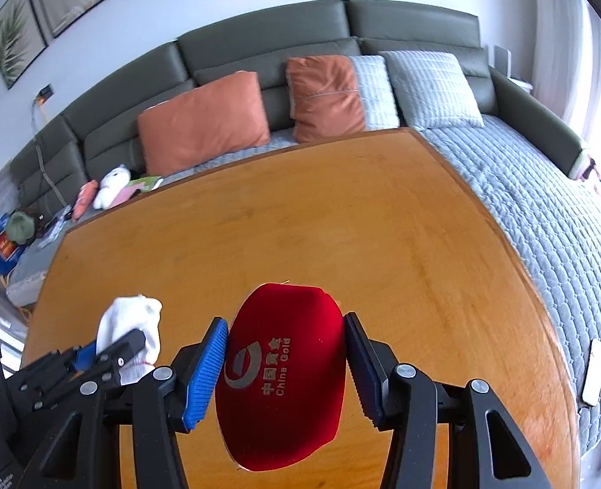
Query: Can you tell how far the spot at (341, 462) is from the camera?
Result: About 14.3 centimetres
Query: Camera distance of the rounded red velvet box? (Use "None" if it's out of view.)
Result: About 8.9 centimetres
Query: How far off is the spot at (165, 190) from whoever took this picture?
Result: About 41.4 centimetres
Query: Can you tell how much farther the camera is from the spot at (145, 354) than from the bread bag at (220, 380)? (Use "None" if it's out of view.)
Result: None
